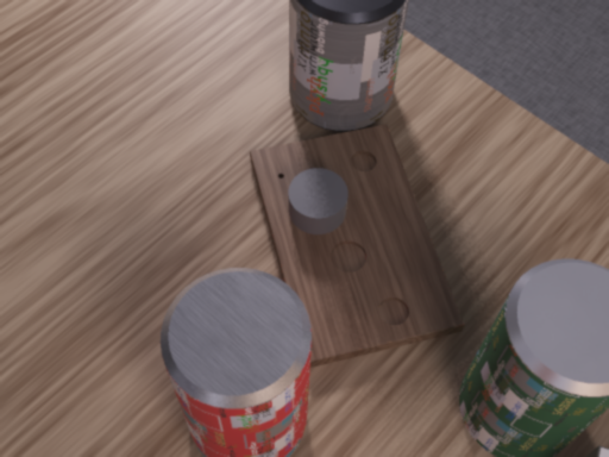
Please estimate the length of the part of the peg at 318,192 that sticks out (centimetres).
2
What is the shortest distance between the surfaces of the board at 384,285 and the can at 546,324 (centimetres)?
2
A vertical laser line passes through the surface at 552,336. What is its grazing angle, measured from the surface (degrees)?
90
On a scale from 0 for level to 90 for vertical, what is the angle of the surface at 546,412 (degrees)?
90
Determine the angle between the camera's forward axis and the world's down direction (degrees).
31
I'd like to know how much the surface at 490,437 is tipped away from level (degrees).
90
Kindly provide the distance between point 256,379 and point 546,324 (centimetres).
13
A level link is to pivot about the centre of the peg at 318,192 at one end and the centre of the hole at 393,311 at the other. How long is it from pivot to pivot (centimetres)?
8
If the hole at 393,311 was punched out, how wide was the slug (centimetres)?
2
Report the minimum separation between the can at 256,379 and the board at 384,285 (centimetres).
1
